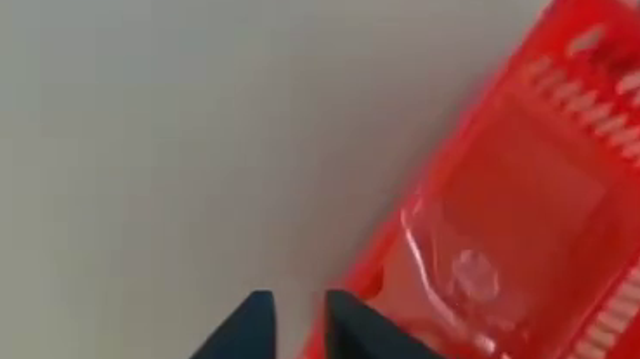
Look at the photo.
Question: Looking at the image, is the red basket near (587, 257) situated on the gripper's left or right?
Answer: It's right for the red basket near (587, 257).

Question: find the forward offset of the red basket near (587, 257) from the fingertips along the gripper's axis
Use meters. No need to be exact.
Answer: Approximately 0.11 m.

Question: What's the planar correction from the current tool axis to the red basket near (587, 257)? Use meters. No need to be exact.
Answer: Go 0.12 m to the right and 0.03 m down.

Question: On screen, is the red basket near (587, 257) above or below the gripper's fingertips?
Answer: The red basket near (587, 257) appears above the gripper's fingertips in the image.

